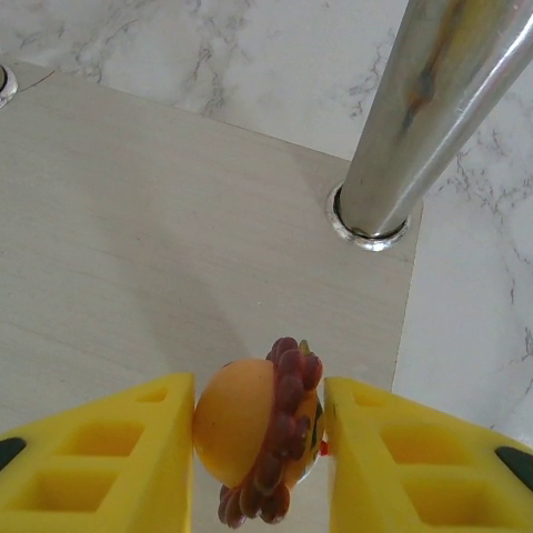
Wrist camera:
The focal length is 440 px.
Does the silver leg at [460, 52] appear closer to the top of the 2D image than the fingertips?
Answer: Yes
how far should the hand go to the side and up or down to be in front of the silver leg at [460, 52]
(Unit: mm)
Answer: 41 mm right, 67 mm up
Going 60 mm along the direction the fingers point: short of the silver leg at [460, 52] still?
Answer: No
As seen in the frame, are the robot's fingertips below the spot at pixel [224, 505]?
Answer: No
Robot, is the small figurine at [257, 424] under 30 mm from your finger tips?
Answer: Yes
